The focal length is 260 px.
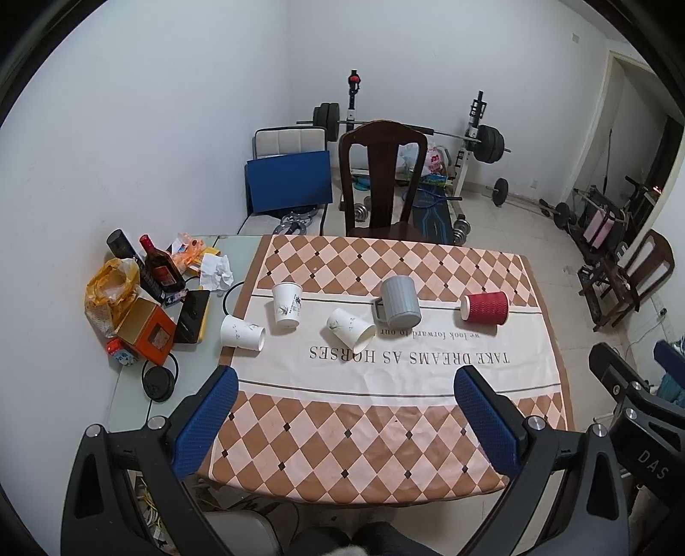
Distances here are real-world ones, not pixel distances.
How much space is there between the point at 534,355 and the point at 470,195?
7.556 ft

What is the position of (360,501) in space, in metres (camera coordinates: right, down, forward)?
(0.030, 0.399, 0.382)

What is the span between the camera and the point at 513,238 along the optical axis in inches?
78.51

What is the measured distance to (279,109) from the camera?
153.1 centimetres

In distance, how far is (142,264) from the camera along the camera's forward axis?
1.775 ft

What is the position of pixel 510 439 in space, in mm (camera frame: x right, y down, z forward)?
(56, 50, 65)

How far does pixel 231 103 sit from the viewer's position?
88.2 cm

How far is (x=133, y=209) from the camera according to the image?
0.512 metres

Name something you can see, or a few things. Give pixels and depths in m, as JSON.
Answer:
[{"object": "tablecloth", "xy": [385, 411], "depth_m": 0.497}]

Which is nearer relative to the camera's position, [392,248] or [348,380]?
[348,380]

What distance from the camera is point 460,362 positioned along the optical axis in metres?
0.561

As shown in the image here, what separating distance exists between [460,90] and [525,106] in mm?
696

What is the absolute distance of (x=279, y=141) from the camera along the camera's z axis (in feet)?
4.129

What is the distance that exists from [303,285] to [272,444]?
1.330 feet

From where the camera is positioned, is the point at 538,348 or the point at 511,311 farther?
the point at 511,311

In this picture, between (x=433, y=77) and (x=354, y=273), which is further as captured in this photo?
(x=433, y=77)

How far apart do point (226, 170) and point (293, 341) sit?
2.959 ft

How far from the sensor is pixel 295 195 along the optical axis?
1.346 m
